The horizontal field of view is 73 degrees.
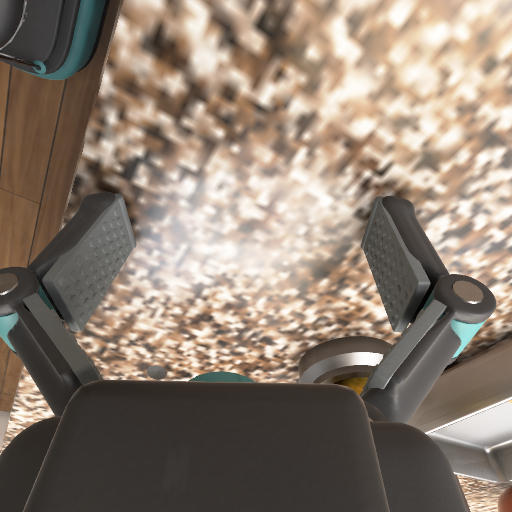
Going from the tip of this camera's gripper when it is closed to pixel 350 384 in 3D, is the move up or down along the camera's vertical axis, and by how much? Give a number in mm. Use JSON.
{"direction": "down", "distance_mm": 83}

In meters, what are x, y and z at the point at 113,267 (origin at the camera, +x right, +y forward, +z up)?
(-0.051, 0.123, -0.004)

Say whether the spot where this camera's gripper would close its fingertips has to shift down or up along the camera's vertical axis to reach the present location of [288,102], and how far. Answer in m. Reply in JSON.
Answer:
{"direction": "up", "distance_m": 0.032}

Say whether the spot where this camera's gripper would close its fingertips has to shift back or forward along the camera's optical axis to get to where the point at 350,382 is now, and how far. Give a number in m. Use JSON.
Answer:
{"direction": "forward", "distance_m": 0.047}

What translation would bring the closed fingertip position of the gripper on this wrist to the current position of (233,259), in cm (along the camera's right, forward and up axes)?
(-0.5, 1.4, -1.6)

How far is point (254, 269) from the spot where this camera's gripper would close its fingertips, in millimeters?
28

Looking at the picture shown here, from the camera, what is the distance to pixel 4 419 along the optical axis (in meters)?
2.321

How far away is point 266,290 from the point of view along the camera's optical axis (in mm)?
163

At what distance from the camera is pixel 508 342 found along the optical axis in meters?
0.188

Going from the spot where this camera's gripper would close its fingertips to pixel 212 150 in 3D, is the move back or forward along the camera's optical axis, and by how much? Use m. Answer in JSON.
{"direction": "back", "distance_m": 0.021}

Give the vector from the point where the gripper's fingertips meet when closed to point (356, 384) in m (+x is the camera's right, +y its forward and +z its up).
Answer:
(0.057, 0.045, -0.082)

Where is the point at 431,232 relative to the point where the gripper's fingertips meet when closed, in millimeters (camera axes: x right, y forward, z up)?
(76, 5, -5)

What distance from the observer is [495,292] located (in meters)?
0.166

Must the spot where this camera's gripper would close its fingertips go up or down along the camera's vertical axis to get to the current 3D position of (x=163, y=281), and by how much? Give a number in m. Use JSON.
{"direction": "down", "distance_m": 0.027}

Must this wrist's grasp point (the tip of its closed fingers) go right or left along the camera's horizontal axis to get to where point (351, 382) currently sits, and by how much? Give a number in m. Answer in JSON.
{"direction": "right", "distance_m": 0.055}

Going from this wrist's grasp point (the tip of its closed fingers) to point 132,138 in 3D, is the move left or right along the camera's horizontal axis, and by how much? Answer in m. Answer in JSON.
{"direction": "left", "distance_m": 0.036}

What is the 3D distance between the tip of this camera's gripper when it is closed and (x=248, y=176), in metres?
0.019
